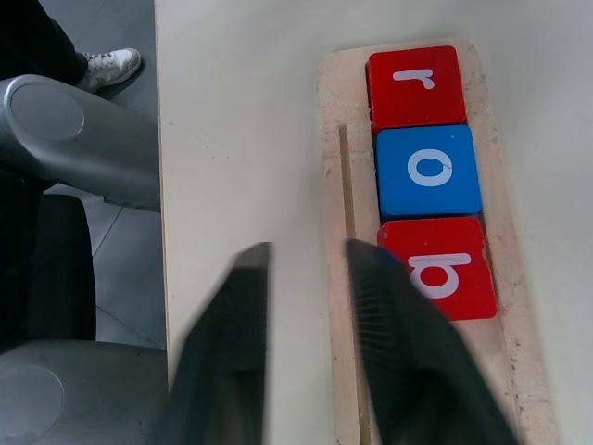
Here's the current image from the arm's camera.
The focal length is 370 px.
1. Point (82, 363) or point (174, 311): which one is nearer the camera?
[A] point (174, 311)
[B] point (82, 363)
[A] point (174, 311)
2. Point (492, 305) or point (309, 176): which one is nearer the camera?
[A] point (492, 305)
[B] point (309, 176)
[A] point (492, 305)
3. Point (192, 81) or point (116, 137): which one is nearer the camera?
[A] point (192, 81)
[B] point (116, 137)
[A] point (192, 81)
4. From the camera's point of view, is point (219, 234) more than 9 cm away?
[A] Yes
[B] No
[A] Yes
